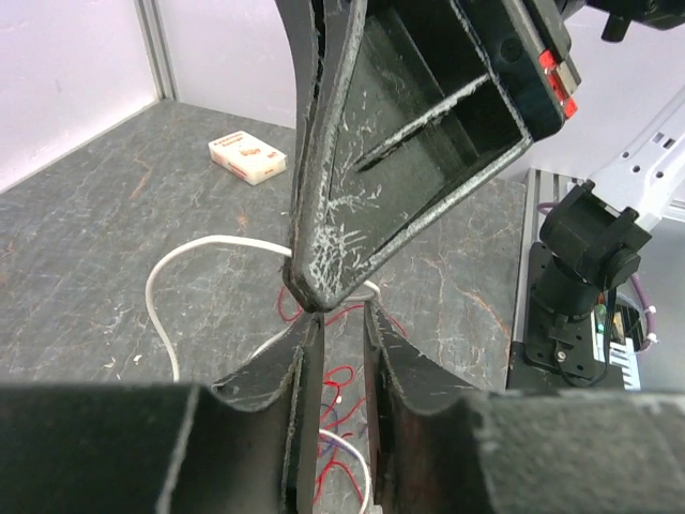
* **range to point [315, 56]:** 122 millimetres.
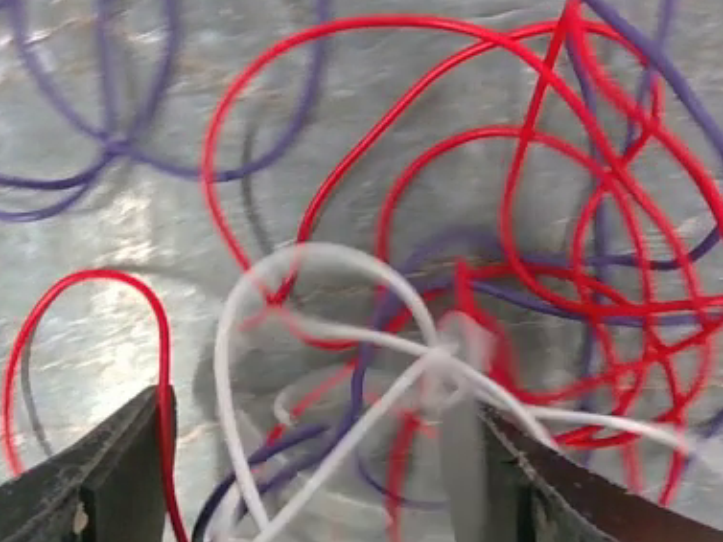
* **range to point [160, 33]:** 154 millimetres.
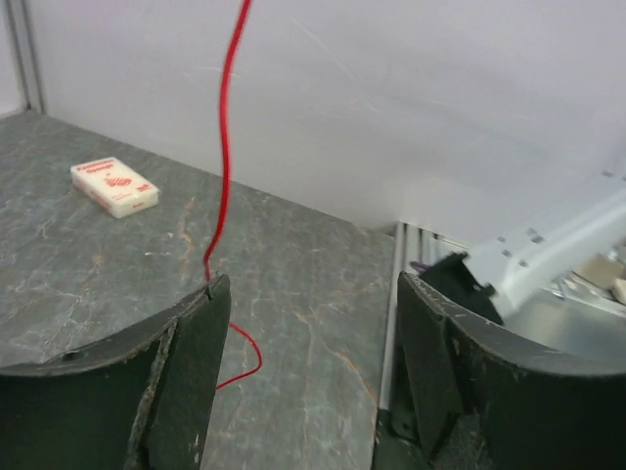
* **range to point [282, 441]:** 355 millimetres.
